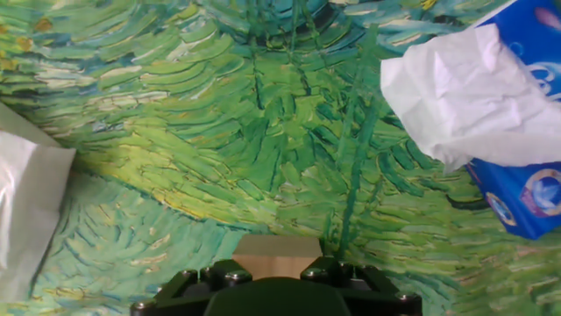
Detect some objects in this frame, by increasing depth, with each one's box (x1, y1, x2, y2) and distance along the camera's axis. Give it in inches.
- white tissue: [380, 25, 561, 171], 9.5 in
- blue tissue pack: [466, 0, 561, 240], 9.7 in
- white paper bag: [0, 104, 75, 302], 10.3 in

